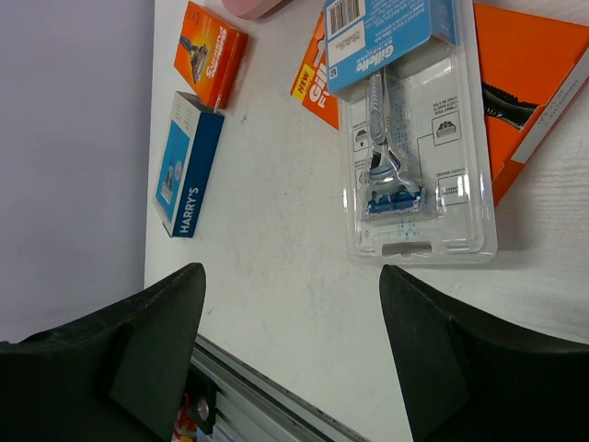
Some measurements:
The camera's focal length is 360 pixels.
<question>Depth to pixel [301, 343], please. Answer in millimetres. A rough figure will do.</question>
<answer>334 millimeters</answer>
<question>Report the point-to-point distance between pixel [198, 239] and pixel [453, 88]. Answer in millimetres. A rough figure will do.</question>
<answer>421 millimeters</answer>
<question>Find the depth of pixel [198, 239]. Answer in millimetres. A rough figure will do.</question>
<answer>536 millimeters</answer>
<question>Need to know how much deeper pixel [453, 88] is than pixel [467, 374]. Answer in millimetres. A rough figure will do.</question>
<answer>123 millimeters</answer>
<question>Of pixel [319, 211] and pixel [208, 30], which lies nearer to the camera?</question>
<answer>pixel [319, 211]</answer>
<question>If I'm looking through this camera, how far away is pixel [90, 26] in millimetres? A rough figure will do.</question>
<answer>725 millimeters</answer>
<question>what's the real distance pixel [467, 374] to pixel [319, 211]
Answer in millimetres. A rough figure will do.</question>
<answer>252 millimeters</answer>
